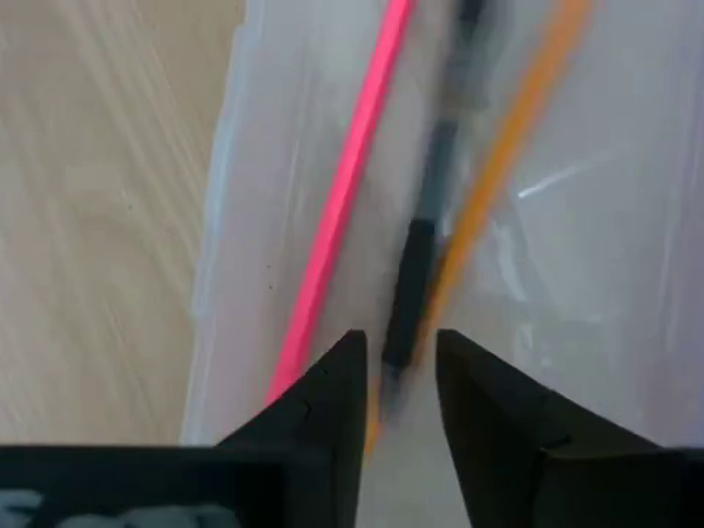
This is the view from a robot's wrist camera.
1. how do i move the hand so it points straight at the orange pencil at pixel column 506, row 147, left/right and up/down
I need it in millimetres. Answer in JSON. Positive means left and down.
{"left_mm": -36, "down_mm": -39}
2. What is the lateral distance, with direction, from the gripper tips to the pink pencil at pixel column 341, row 206 (millimetres)? Answer in JSON. Positive means left.
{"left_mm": 15}
3. how far from the black pen at pixel column 414, row 264 are the gripper tips right now
I need it in millimetres. Answer in JSON.
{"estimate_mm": 41}
4. What vertical jog, in the gripper's frame, puts the fingertips in line with the pink pencil at pixel column 341, row 206 (millimetres)? Answer in JSON. Positive means down.
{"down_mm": -22}
